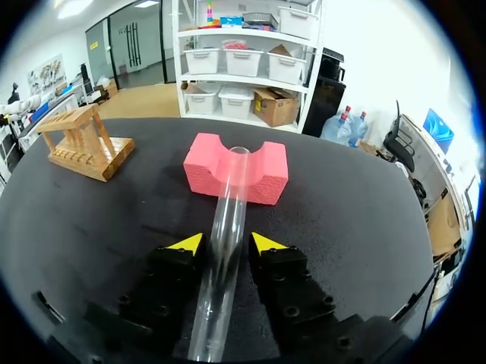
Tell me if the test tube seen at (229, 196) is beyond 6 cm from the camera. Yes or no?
yes

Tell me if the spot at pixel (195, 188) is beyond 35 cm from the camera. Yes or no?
no

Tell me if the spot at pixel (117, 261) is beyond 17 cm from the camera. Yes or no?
no

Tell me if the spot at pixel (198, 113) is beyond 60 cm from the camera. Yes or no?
yes

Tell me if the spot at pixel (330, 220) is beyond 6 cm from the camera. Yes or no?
yes

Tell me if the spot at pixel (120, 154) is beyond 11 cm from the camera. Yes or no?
yes

